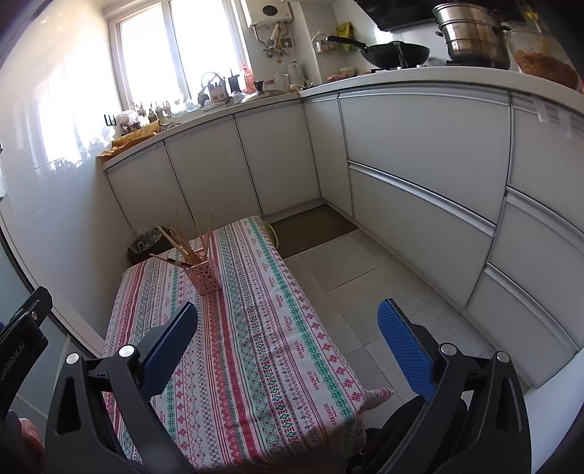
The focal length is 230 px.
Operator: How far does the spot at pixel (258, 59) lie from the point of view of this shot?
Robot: About 1313 mm
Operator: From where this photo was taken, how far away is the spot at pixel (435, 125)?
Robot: About 444 mm
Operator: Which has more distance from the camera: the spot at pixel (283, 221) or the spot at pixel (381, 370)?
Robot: The spot at pixel (283, 221)
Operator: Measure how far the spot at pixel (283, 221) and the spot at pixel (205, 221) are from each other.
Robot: About 492 mm
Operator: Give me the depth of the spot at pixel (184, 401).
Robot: About 317 mm
